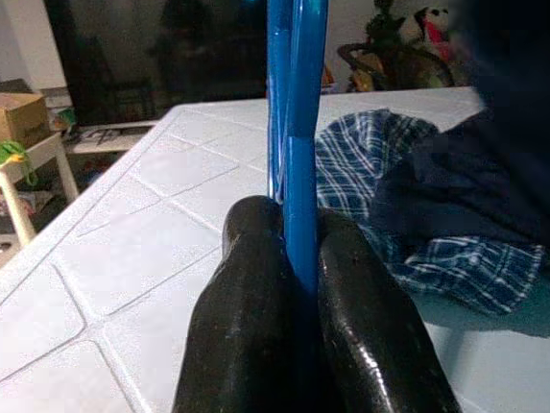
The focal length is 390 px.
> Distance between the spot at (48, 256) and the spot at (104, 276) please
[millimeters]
63 millimeters.
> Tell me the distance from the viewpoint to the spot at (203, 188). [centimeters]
42.4 centimeters.
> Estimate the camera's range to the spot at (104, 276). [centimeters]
28.5 centimeters.
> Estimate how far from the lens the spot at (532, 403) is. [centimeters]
19.1 centimeters.
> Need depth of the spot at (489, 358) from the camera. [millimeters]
212 millimeters.
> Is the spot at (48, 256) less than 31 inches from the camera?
Yes.
